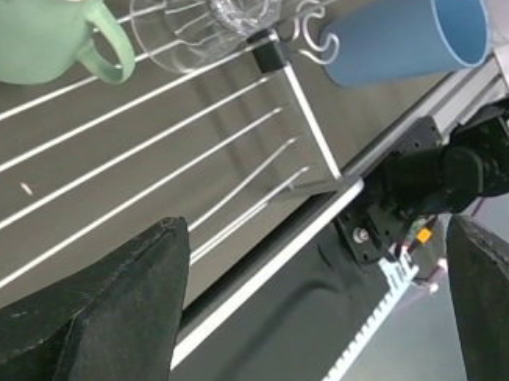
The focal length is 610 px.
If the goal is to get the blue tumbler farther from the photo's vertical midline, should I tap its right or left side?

left

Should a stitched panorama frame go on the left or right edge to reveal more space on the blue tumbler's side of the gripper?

right

